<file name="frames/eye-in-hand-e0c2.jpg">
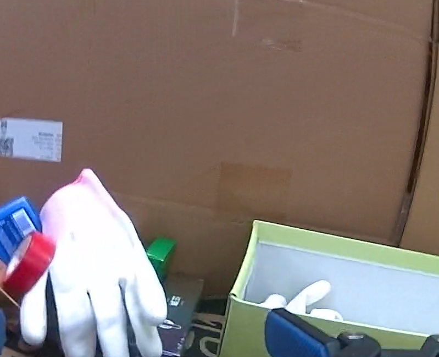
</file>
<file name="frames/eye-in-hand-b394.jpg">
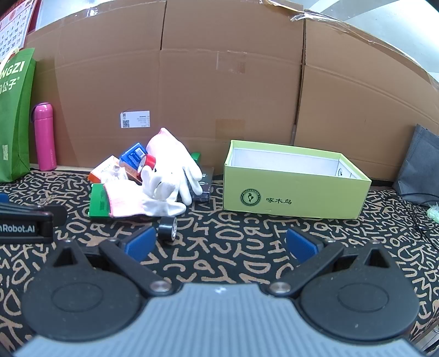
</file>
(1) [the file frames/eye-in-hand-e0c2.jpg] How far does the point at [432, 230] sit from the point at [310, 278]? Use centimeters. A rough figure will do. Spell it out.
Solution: Fifteen centimetres.
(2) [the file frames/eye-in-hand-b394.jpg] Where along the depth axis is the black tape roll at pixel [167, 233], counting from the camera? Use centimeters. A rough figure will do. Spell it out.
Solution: Twenty-six centimetres.
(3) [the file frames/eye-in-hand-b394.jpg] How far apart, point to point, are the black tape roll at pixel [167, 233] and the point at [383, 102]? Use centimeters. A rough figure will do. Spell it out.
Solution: Sixty-six centimetres.
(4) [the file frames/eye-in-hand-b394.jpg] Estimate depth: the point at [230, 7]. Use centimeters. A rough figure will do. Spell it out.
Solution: Thirty-five centimetres.
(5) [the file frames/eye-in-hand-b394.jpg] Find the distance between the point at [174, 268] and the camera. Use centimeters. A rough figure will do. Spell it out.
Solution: Twenty-three centimetres.
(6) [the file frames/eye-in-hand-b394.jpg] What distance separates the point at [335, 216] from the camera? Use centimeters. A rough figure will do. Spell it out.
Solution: Thirty-five centimetres.
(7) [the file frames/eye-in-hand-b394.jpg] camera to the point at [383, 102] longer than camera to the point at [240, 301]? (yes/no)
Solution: Yes.
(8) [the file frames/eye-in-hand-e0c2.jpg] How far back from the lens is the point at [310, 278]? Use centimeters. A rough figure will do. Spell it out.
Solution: Thirty-seven centimetres.
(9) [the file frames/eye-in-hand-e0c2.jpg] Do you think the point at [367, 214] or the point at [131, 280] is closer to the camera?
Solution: The point at [131, 280].
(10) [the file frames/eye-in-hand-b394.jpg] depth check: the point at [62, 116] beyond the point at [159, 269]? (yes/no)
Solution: Yes.
